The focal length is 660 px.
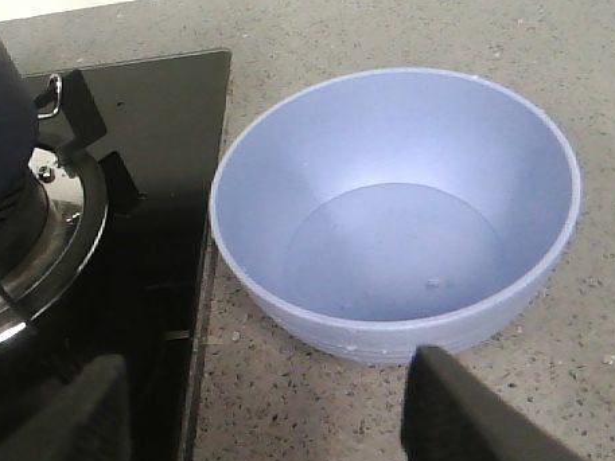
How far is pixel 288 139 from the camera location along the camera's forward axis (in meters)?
0.320

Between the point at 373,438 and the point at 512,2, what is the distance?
335mm

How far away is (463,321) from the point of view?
9.10 inches

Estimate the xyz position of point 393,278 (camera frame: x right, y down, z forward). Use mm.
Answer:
(41, 23, 321)

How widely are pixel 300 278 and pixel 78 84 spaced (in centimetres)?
18.3

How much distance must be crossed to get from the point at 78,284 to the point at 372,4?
0.301 meters

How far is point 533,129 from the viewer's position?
0.288 m

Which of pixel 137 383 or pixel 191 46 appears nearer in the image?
pixel 137 383

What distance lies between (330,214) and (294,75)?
0.150 meters

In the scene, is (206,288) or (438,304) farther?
(206,288)

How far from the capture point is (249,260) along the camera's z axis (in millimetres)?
295

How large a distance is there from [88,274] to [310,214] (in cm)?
12.6

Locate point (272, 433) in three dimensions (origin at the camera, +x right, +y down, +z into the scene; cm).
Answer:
(-1.5, 8.8, 28.6)

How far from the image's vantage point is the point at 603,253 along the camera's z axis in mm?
323

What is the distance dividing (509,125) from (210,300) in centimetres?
16.7

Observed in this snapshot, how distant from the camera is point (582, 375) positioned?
0.285m

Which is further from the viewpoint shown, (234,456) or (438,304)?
(438,304)

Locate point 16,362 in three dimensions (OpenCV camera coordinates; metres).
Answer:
(-0.145, 0.066, 0.324)

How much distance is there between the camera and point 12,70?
12.35 inches

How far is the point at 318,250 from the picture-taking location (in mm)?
335

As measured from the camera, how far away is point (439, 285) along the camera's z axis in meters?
0.314

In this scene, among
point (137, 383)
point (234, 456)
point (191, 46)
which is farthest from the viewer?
point (191, 46)

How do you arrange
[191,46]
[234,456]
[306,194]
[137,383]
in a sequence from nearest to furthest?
[234,456] → [137,383] → [306,194] → [191,46]
